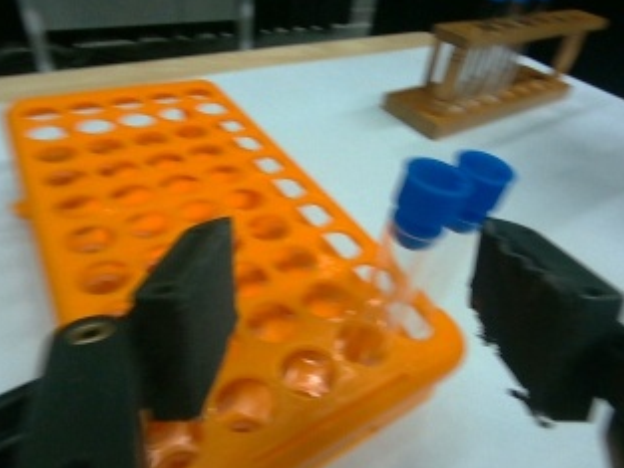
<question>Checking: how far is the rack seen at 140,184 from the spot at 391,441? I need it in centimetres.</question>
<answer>15.7 cm</answer>
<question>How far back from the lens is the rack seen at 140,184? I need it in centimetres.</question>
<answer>20.1 cm</answer>
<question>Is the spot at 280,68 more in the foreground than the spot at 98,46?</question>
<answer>yes</answer>
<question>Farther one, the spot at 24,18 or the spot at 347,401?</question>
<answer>the spot at 24,18</answer>
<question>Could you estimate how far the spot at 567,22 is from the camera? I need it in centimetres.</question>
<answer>40.9 cm</answer>
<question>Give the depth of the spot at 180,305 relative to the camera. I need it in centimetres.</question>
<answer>7.1 cm</answer>
